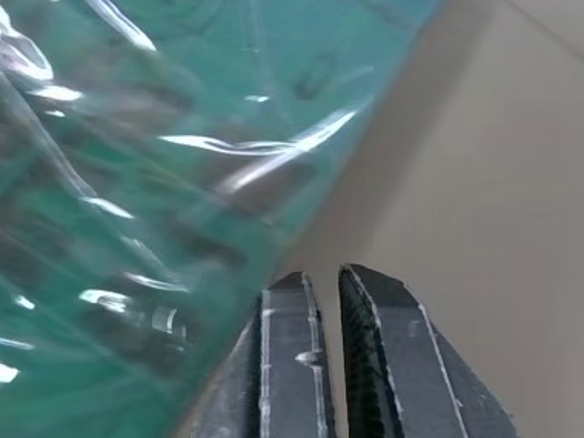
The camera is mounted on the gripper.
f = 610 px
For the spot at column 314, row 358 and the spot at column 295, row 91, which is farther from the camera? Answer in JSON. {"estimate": "spot at column 295, row 91"}
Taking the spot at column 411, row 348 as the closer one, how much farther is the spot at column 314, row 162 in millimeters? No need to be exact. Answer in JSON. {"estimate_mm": 49}
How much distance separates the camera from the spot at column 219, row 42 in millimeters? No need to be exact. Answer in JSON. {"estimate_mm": 124}
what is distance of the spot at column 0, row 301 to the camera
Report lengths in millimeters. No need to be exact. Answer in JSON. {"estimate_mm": 98}
